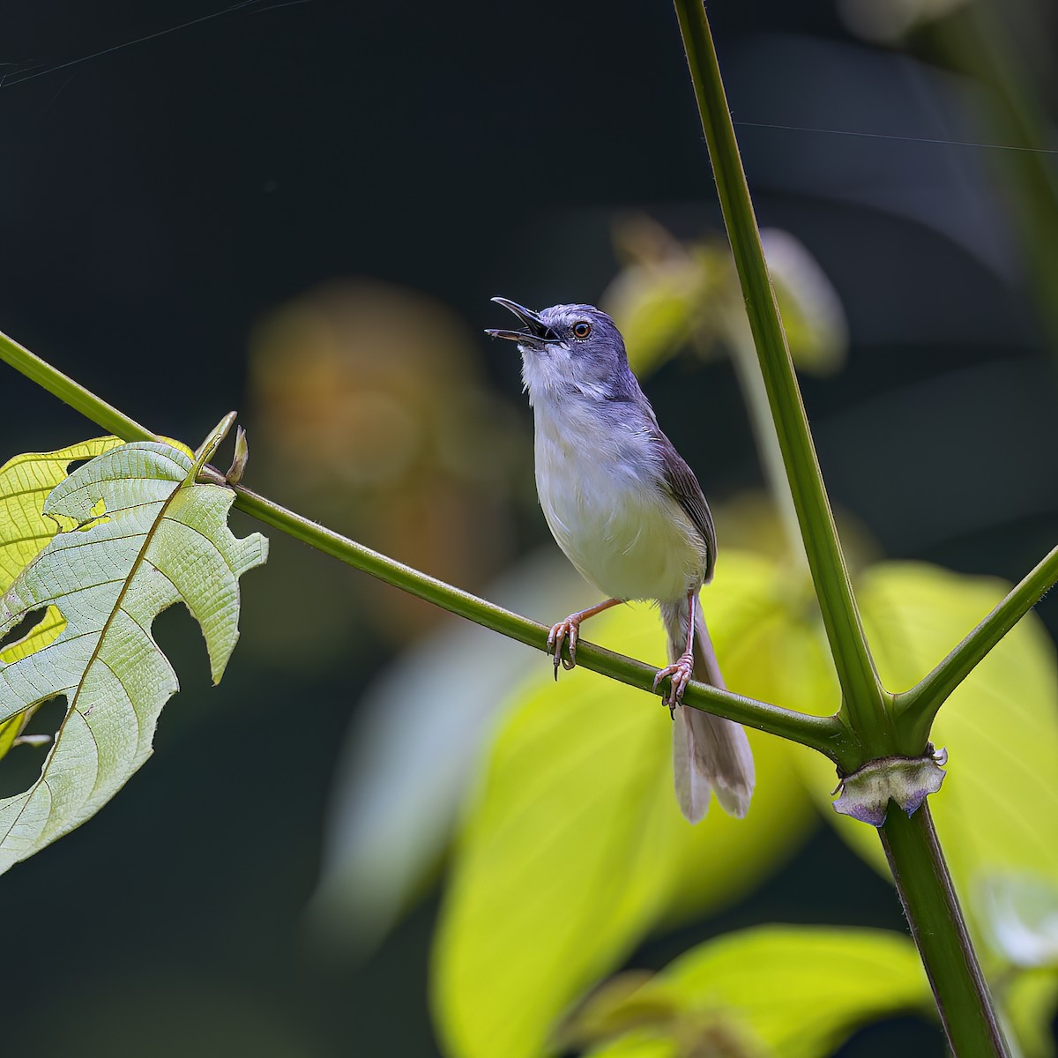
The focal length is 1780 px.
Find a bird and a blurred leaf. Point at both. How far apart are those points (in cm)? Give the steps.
Bird: at (629, 525), depth ~ 38.9 cm
Blurred leaf: at (420, 756), depth ~ 40.9 cm
Gap in the image plane ~ 7.1 cm
Depth gap = 40.9 - 38.9 = 2.0 cm
Total distance = sqrt(gap in the image plane**2 + depth gap**2) = sqrt(7.1**2 + 2.0**2) = 7.4 cm
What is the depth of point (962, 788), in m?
0.358
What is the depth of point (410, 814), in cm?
39.8
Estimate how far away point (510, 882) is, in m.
0.342
